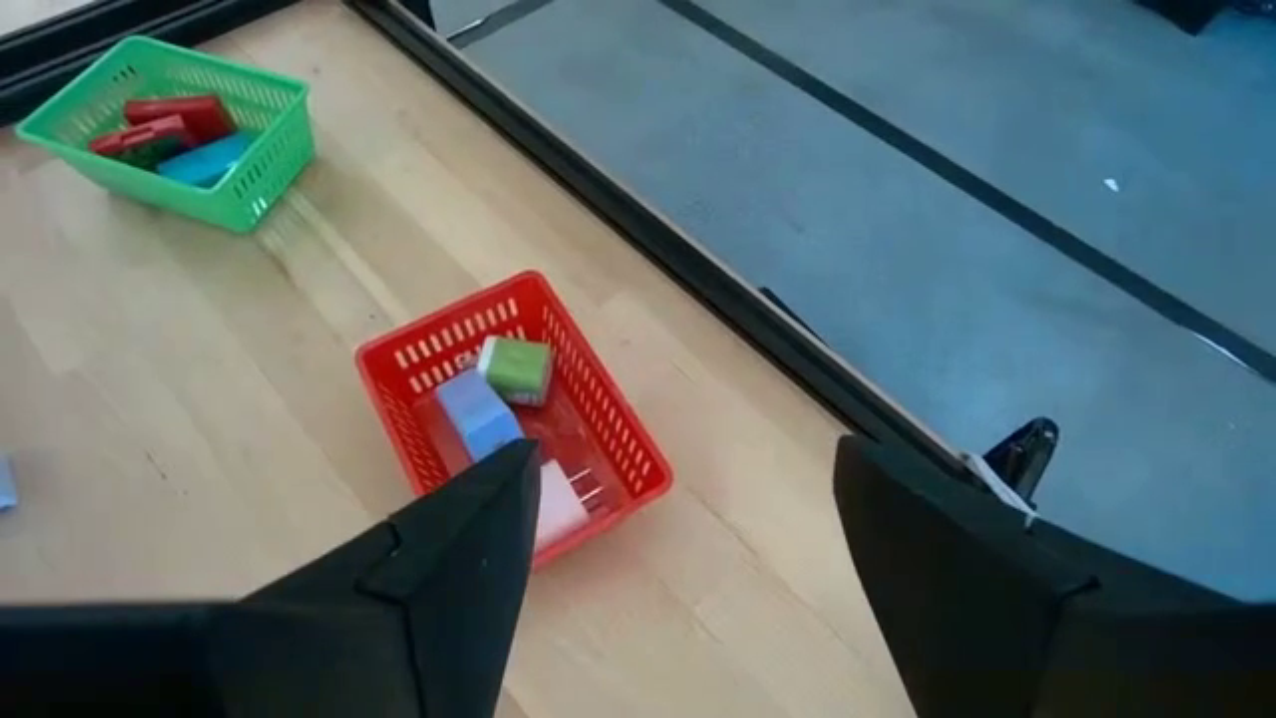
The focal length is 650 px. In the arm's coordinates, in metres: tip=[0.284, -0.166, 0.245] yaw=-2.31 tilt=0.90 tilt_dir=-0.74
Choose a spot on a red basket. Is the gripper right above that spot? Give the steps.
Red basket: at (587, 427)
Going straight down, the gripper lands at: (650, 652)
Error right in the picture ≈ -0.038 m
Error up in the picture ≈ 0.124 m
Picture right, in the arm's axes = (cos(yaw), sin(yaw)) = (cos(-2.31), sin(-2.31)) = (-0.674, -0.739)
Picture up, in the arm's axes = (-sin(yaw), cos(yaw)) = (0.739, -0.674)
Move = error right · picture right + error up · picture up = -0.038 · (-0.674, -0.739) + 0.124 · (0.739, -0.674) = (0.117, -0.055) m
New position = tip + move = (0.284, -0.166) + (0.117, -0.055) = (0.401, -0.221) m
Distance to move = √(0.117² + (-0.055)²) = 0.129 m
Lined up (within 0.02 m)? 0.129 ≥ 0.02, so no
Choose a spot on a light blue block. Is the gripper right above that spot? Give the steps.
Light blue block: at (485, 421)
Going straight down, the gripper lands at: (650, 652)
Error right in the picture ≈ -0.085 m
Error up in the picture ≈ 0.100 m
Picture right, in the arm's axes = (cos(yaw), sin(yaw)) = (cos(-2.31), sin(-2.31)) = (-0.674, -0.739)
Picture up, in the arm's axes = (-sin(yaw), cos(yaw)) = (0.739, -0.674)
Move = error right · picture right + error up · picture up = -0.085 · (-0.674, -0.739) + 0.100 · (0.739, -0.674) = (0.131, -0.005) m
New position = tip + move = (0.284, -0.166) + (0.131, -0.005) = (0.415, -0.171) m
Distance to move = √(0.131² + (-0.005)²) = 0.131 m
Lined up (within 0.02 m)? 0.131 ≥ 0.02, so no
